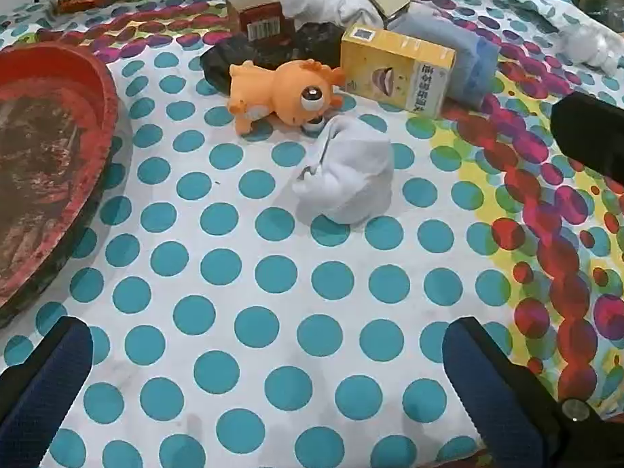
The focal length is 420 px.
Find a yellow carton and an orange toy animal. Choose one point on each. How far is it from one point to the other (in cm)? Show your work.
Yellow carton: at (391, 68), depth ~ 29.3 cm
Orange toy animal: at (297, 89), depth ~ 27.2 cm
Gap across the image ~ 7.7 cm
Depth gap = 29.3 - 27.2 = 2.1 cm
Distance = sqrt(gap across the image**2 + depth gap**2) = sqrt(7.7**2 + 2.1**2) = 8.0 cm
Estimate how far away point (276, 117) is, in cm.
31.9
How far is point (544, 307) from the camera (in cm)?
21.1
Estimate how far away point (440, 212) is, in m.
0.259
